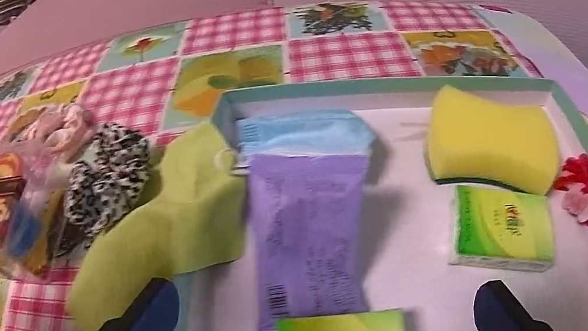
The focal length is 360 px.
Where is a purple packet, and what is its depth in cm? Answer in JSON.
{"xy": [309, 232], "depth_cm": 18.4}
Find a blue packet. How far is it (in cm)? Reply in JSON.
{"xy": [303, 131], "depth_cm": 23.7}
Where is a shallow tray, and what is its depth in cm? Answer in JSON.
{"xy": [568, 261], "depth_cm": 19.2}
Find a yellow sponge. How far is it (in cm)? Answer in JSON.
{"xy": [491, 137], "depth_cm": 21.8}
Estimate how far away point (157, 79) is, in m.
0.340
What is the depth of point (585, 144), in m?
0.228
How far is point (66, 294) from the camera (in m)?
0.199
